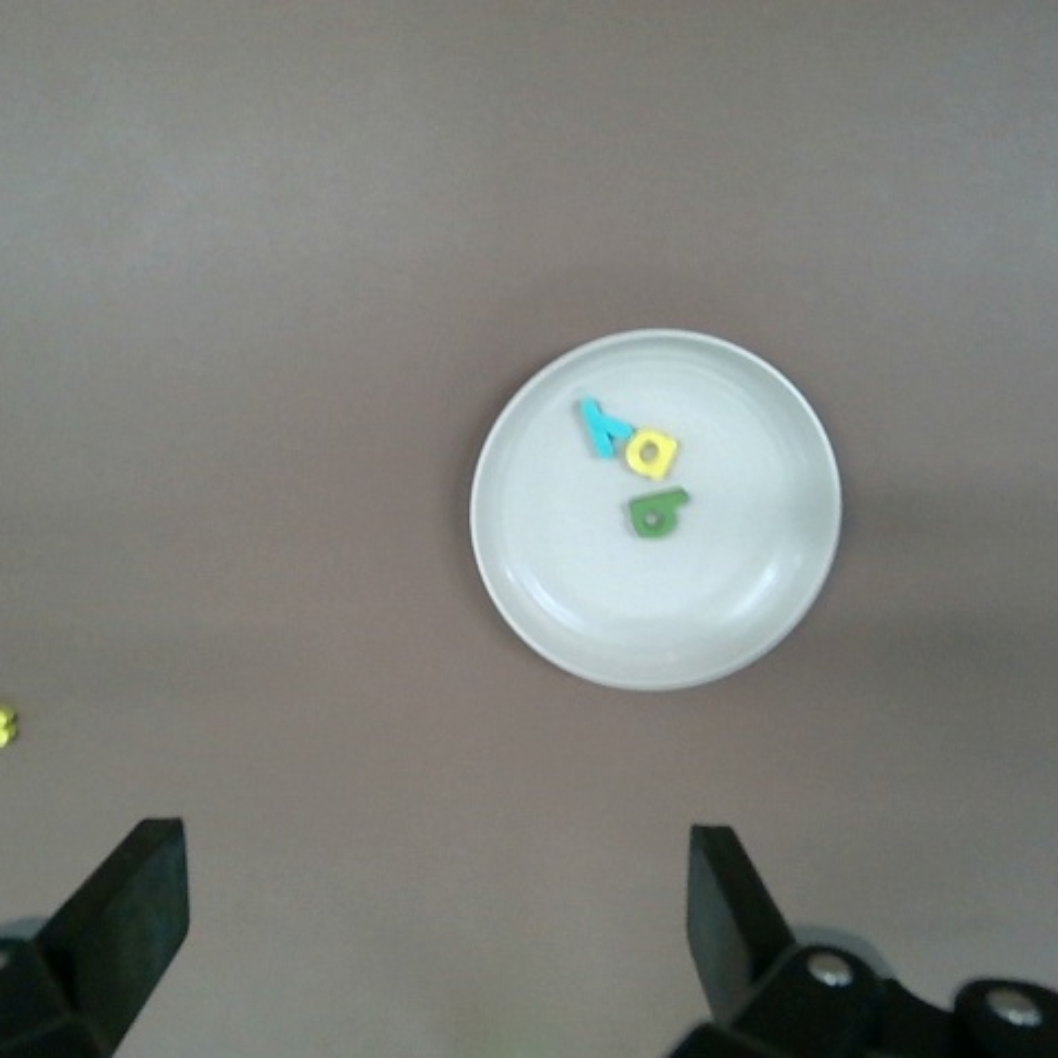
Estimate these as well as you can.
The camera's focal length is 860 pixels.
15 centimetres wide hole, the beige plate pass or not
True or false?
false
What distance separates the beige plate from the camera? Give it in centimetres.
49.2
